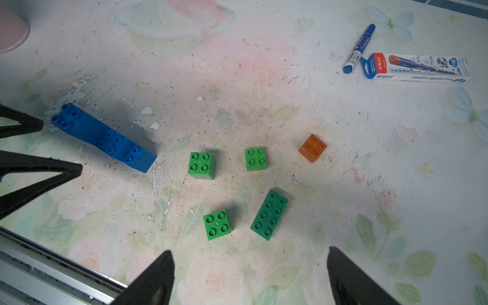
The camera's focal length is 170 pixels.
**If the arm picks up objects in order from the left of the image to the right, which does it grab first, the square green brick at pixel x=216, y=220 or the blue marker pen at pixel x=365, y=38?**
The square green brick.

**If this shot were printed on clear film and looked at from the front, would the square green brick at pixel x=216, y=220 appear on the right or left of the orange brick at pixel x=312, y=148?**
Left.

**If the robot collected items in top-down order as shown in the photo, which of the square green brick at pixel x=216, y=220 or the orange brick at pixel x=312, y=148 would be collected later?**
The square green brick.

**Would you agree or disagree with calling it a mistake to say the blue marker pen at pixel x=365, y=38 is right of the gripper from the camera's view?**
Disagree.

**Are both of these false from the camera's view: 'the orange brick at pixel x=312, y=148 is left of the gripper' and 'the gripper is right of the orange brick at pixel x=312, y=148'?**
Yes.

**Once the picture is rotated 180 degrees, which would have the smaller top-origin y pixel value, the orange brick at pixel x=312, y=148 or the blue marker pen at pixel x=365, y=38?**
The orange brick.

